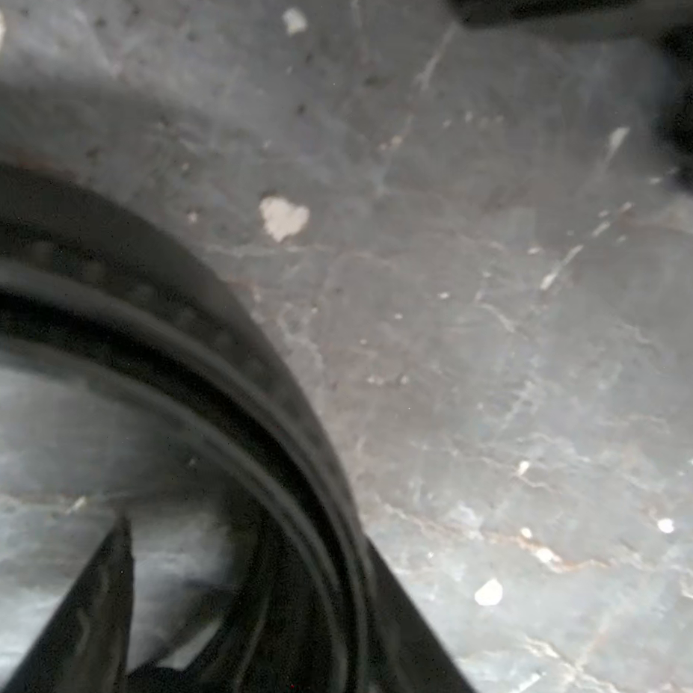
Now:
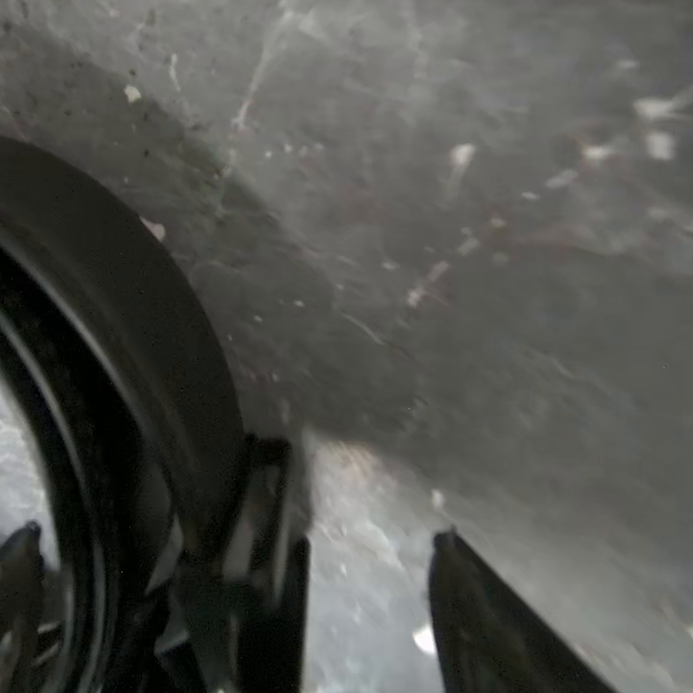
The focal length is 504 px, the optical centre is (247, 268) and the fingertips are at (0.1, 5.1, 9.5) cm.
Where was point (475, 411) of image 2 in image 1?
[570, 383]
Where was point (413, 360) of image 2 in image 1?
[533, 343]
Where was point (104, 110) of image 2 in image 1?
[249, 40]
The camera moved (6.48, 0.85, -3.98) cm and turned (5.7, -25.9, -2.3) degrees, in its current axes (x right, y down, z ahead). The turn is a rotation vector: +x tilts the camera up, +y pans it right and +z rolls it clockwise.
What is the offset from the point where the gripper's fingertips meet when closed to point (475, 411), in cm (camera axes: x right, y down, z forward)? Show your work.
In image 1: (570, 383)
Lens distortion: small
With the camera's turn undone = (570, 383) rotated by (-5.7, 25.9, 2.3) degrees = (1092, 558)
Parallax in x = 1092 - 475 = 617 px
Pixels from centre = 1092 - 247 = 845 px
Depth = (focal length × move right - pixels from centre × move ahead) / parallax = (504 × 6.48 - 845 × (-3.98)) / 617 = (3265.92 - (-3363.1)) / 617 = 6629.02 / 617 = 10.7 cm
Right of the camera ≈ 4.9 cm
Down from the camera ≈ 2.8 cm
Offset = (right, down, depth) - fingertips = (4.9, 2.8, 10.7) - (0.1, 5.1, 9.5) = (4.8, -2.3, 1.2) cm
Would closing now pinch that exact spot? no
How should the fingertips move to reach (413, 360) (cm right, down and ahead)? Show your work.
In image 1: (533, 343)
Lens distortion: small
With the camera's turn undone = (533, 343) rotated by (-5.7, 25.9, 2.3) degrees = (991, 477)
Parallax in x = 991 - 413 = 578 px
Pixels from centre = 991 - 247 = 744 px
Depth = (focal length × move right - pixels from centre × move ahead) / parallax = (504 × 6.48 - 744 × (-3.98)) / 578 = (3265.92 - (-2961.12)) / 578 = 6227.04 / 578 = 10.8 cm
Right of the camera ≈ 3.6 cm
Down from the camera ≈ 1.8 cm
Offset = (right, down, depth) - fingertips = (3.6, 1.8, 10.8) - (0.1, 5.1, 9.5) = (3.5, -3.3, 1.3) cm
Would closing now pinch that exact spot? no
